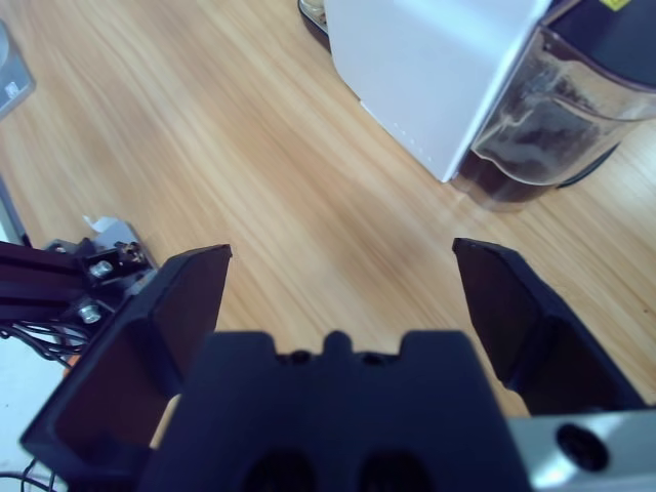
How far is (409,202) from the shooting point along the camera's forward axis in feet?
0.968

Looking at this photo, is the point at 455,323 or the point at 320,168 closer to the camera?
the point at 455,323

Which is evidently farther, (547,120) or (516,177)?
(516,177)

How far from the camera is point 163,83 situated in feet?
1.165

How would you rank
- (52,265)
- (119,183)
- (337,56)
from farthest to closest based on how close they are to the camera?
(119,183), (337,56), (52,265)

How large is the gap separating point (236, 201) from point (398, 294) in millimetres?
189

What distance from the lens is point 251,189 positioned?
317 millimetres

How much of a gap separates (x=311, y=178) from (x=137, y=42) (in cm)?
29.7

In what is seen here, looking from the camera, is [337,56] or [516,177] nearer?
[516,177]

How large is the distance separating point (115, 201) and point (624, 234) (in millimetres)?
506

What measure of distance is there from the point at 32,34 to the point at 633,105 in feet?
2.222

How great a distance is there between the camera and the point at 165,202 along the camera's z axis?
12.81 inches

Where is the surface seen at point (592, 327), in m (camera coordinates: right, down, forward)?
(0.219, 0.057, 0.257)

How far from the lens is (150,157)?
338mm

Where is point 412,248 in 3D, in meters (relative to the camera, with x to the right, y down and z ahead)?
(0.072, -0.011, 0.287)

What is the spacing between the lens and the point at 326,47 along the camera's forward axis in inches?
13.28

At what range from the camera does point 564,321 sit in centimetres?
7.1

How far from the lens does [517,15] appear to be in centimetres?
13.4

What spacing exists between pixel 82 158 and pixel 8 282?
0.210 meters

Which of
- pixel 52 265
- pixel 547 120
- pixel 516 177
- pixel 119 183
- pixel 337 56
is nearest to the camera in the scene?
pixel 547 120

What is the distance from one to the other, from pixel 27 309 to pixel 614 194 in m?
0.503

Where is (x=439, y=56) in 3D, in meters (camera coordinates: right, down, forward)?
(0.063, -0.126, 0.187)

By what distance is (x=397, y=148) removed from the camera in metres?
0.307
